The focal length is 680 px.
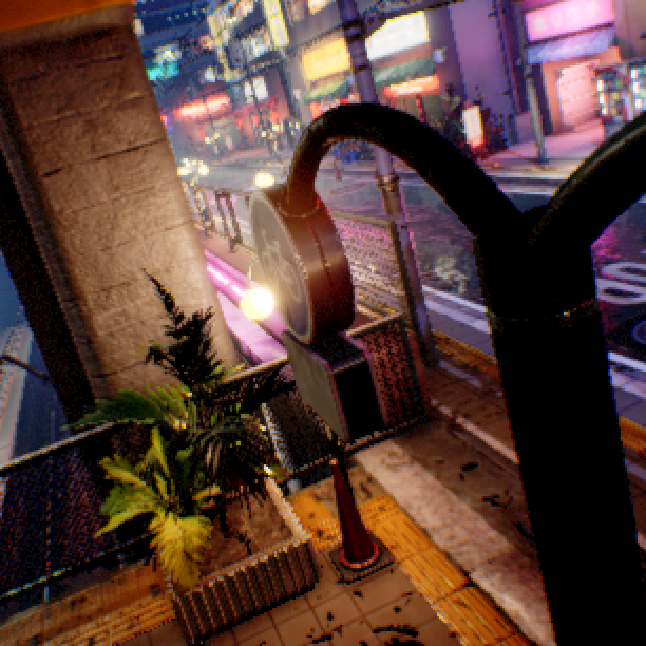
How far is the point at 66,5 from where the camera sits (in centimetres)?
538

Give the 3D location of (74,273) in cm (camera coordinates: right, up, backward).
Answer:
(-230, 47, -604)

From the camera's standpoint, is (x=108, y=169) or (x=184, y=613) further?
(x=108, y=169)

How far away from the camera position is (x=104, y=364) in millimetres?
6340

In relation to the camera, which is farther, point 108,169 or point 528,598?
point 108,169

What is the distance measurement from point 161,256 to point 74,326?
3.46 feet

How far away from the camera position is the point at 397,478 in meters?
6.16

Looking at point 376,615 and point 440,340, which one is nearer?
point 376,615

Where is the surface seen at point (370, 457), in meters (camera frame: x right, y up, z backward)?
(0.42, -1.25, -6.59)

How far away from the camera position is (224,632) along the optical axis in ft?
16.4

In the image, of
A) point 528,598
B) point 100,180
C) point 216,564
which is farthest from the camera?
point 100,180

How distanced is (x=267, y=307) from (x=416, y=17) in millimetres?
20759

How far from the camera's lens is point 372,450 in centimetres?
669

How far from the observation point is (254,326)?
1116cm

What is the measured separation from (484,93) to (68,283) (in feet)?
63.6

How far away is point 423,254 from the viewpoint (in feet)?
46.8

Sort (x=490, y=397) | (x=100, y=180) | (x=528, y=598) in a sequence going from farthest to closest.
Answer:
(x=490, y=397)
(x=100, y=180)
(x=528, y=598)

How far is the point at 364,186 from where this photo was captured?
24.5m

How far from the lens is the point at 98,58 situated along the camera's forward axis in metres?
5.67

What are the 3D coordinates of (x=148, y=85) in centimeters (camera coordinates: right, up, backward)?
(-162, 221, -599)

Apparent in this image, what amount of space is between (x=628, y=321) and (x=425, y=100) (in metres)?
21.8

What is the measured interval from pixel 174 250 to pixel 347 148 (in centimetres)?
2683

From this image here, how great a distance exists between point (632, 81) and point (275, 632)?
16.8 m
